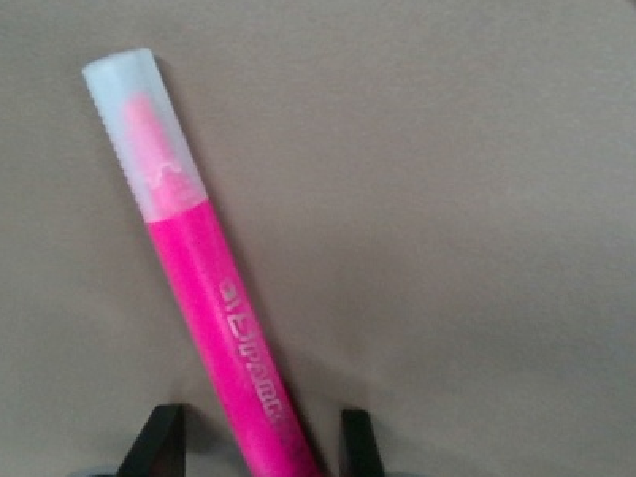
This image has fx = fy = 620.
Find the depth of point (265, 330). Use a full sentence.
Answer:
Point (265, 330) lies at roughly 14.9 centimeters from the camera.
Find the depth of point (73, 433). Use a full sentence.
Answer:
Point (73, 433) lies at roughly 15.9 centimeters from the camera.
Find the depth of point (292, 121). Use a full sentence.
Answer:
Point (292, 121) lies at roughly 13.6 centimeters from the camera.
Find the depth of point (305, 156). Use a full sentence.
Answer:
Point (305, 156) lies at roughly 13.8 centimeters from the camera.
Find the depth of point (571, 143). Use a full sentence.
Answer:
Point (571, 143) lies at roughly 13.4 centimeters from the camera.
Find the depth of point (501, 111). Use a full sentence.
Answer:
Point (501, 111) lies at roughly 13.3 centimeters from the camera.
